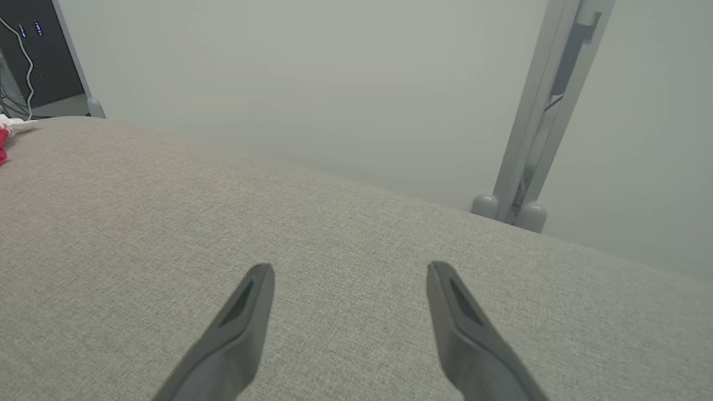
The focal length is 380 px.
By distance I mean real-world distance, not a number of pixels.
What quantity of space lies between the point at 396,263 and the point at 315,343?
0.090m

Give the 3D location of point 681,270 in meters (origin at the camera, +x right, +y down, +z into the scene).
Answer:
(0.471, 0.101, 0.548)

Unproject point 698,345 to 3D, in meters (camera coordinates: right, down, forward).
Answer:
(0.210, 0.089, 0.226)

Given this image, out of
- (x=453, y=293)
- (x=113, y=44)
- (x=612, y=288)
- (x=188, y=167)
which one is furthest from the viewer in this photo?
(x=113, y=44)

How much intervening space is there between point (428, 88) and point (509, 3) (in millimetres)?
145

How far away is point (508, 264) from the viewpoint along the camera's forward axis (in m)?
0.282

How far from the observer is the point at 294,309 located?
0.226m

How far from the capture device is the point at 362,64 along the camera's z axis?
0.616 meters

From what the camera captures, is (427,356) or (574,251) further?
(574,251)

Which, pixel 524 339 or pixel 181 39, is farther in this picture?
pixel 181 39

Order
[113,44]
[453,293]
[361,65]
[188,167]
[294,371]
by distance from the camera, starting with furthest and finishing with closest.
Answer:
1. [113,44]
2. [361,65]
3. [188,167]
4. [294,371]
5. [453,293]

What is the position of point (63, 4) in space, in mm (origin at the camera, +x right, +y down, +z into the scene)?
(-639, -427, 836)

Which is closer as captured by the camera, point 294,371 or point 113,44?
point 294,371

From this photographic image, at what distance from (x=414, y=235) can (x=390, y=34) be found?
0.378m

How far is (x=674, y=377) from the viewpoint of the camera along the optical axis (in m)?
0.203

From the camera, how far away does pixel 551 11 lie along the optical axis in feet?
1.591

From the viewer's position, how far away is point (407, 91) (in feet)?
1.984

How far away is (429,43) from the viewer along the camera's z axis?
1.837ft

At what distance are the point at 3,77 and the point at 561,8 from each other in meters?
1.981

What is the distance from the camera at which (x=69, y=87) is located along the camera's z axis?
5.531ft

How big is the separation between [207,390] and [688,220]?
2.160ft

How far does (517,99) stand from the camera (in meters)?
0.545

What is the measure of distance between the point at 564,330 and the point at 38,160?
1.650 feet
